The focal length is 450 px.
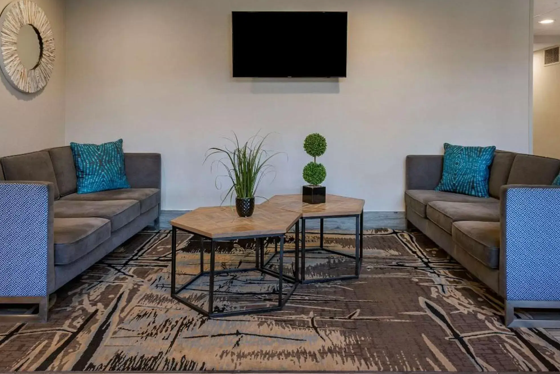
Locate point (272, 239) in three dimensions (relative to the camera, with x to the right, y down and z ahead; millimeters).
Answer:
(-77, 518, 4571)

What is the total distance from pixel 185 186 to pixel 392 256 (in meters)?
2.44

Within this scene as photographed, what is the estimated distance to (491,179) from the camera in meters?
4.45

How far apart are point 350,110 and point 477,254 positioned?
2535mm

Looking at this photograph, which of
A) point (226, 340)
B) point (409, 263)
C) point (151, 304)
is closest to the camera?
point (226, 340)

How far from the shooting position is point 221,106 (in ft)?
16.6

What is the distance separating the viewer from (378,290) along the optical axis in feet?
10.4

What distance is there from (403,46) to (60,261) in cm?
407

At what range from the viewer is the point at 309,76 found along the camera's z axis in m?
4.92

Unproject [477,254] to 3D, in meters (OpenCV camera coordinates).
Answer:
(1.28, 0.43, 2.93)

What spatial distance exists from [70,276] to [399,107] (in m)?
3.74

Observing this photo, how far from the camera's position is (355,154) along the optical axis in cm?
511

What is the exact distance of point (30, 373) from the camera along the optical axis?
6.94ft

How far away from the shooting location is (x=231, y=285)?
10.7ft

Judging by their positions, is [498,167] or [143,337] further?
[498,167]

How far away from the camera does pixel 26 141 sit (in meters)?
4.29

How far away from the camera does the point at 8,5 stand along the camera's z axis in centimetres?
384

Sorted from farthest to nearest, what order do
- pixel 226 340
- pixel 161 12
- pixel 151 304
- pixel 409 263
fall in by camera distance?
pixel 161 12 > pixel 409 263 > pixel 151 304 > pixel 226 340

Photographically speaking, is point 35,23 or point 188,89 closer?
point 35,23

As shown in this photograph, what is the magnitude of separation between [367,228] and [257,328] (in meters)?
2.70

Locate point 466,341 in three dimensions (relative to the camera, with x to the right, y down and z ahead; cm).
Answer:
(98, 81, 243)

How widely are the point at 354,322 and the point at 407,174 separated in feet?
8.94

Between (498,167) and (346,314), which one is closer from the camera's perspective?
(346,314)
